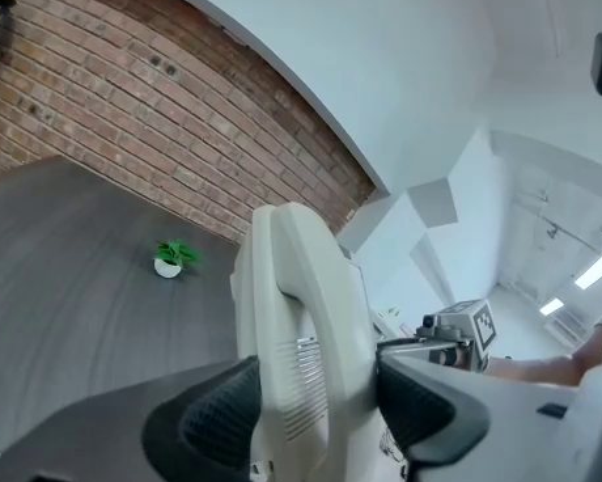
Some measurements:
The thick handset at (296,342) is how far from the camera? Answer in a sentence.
The distance from the camera to the thick handset at (296,342) is 90 millimeters.
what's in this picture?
A gripper's two dark fingers are around a cream-colored object with a long curved handle, with a dark table, a small potted plant and a brick wall behind it.
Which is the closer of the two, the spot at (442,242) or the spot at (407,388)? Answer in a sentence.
Of the spot at (442,242) and the spot at (407,388), the one in front from the camera's view is the spot at (407,388).
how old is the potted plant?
Can't tell from the photo.
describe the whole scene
A wide-angle, tilted view of a room with a brick wall, white walls and ceiling lights. Black gripper fingers sit either side of an off-white, handset-like object in the foreground, and a small green plant in a white pot stands on a dark surface to the left. On the right there's another device with a black and white marker on it, and part of a person's arm.
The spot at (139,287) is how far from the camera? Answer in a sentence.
The spot at (139,287) is at a depth of 338 millimeters.
